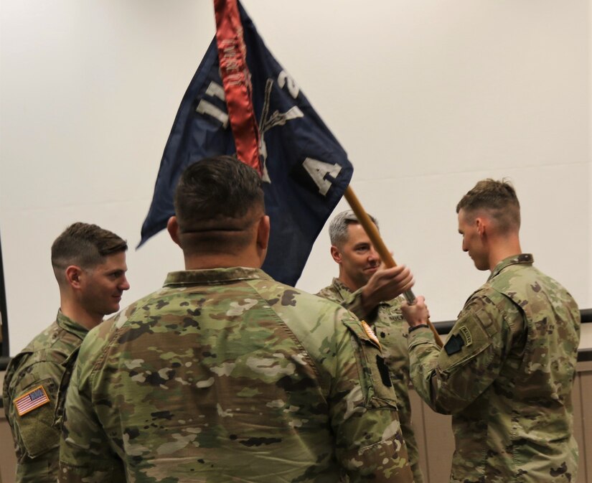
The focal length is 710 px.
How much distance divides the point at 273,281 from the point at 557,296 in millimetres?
1370

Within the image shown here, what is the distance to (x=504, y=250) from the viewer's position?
2.40 m

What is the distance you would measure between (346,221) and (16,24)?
1980mm

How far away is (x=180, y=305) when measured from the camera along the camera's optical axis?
122 centimetres

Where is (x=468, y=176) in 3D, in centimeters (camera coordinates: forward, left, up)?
(336, -82, 31)

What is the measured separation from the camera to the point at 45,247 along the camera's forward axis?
3484 millimetres

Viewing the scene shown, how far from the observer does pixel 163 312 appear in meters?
1.22

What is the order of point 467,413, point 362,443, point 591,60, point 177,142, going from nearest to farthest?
point 362,443 < point 177,142 < point 467,413 < point 591,60

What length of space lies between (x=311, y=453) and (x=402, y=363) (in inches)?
58.7

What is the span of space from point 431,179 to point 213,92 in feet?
5.56

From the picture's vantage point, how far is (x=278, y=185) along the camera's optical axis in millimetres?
1954

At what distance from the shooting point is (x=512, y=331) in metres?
2.18

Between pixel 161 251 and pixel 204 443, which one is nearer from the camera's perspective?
pixel 204 443

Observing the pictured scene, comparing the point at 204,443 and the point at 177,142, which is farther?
the point at 177,142

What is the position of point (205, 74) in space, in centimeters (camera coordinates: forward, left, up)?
(192, 25, 45)

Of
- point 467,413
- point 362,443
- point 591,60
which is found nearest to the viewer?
point 362,443

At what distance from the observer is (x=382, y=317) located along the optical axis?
2.76 m

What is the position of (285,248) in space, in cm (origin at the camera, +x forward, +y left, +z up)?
(192, 3, -2)

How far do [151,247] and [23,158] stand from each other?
0.78 metres

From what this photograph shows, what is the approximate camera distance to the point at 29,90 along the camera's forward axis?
11.5ft

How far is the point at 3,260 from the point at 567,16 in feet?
9.71

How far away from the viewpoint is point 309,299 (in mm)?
1233

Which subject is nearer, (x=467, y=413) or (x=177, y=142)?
(x=177, y=142)
